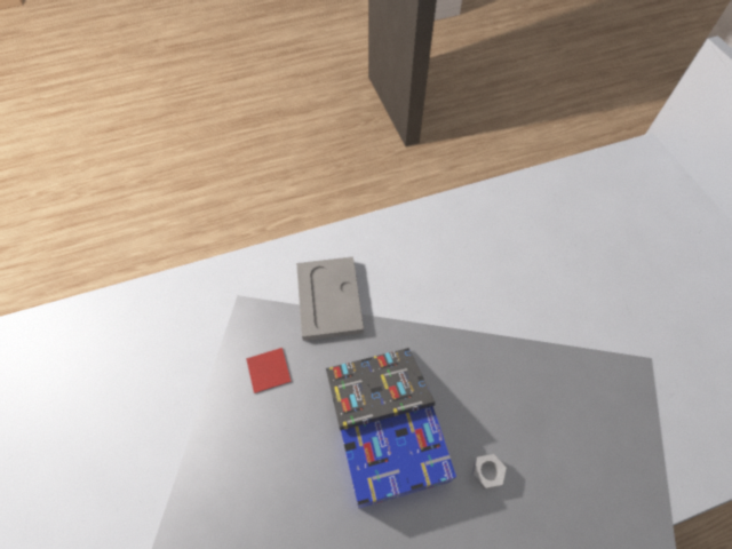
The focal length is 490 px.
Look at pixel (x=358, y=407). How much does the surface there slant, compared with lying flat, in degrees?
30
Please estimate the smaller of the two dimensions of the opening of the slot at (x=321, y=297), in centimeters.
3.1
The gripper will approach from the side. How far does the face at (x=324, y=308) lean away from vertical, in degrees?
90
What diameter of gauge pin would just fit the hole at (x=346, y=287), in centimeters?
2.1
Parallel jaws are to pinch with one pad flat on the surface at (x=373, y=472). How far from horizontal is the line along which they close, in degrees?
90
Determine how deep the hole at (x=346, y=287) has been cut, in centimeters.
0.3
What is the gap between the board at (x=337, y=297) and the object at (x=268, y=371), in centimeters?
3.3
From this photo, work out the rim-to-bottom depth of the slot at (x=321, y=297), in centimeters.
0.4
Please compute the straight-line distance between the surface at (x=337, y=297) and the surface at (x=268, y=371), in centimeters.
15.5
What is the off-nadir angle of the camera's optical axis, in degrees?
30
